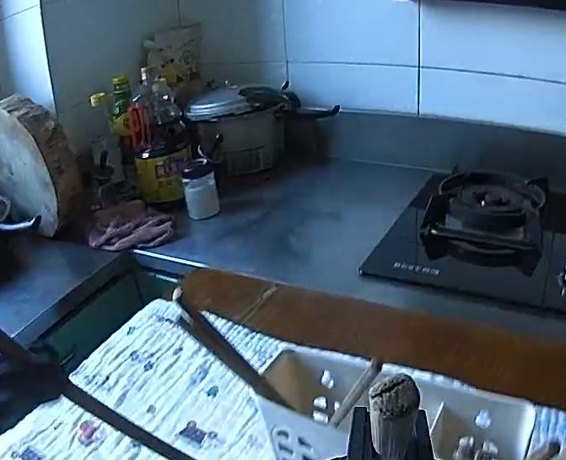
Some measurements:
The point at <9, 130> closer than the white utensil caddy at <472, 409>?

no

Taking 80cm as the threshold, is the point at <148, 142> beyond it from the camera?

yes

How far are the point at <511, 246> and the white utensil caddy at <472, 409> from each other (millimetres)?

515mm

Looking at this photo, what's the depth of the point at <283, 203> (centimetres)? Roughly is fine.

103cm

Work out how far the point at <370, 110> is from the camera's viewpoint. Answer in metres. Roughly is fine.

1.16m

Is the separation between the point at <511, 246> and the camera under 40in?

yes

